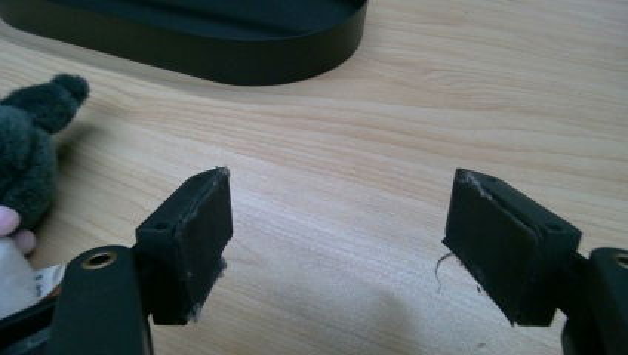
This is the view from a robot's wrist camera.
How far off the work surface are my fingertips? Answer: 3.0cm
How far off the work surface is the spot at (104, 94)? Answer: 0.0cm
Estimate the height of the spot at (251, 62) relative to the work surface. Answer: 1.7cm
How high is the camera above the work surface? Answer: 12.4cm
